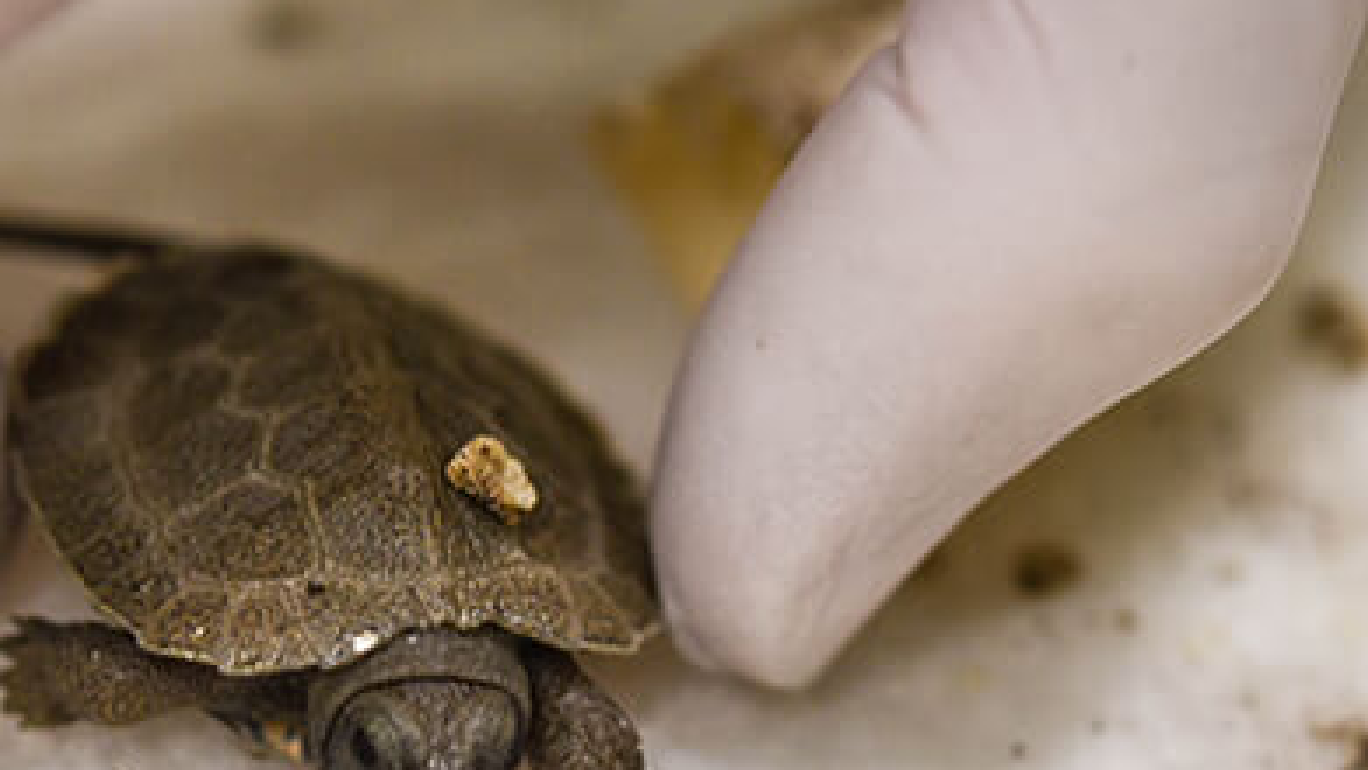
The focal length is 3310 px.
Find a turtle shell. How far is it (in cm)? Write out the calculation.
Pixel: (316, 470)
Opposite edges: (15, 393), (642, 558)
Span in pixels = sqrt((642 - 15)^2 + (558 - 393)^2) = 648 px
True span: about 3.2 cm
Distance from the camera = focal length * true span / span in pixels = 3310 * 3.2 / 648 = 16.3 cm
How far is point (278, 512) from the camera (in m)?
0.16
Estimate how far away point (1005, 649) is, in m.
0.17
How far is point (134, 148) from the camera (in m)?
0.20
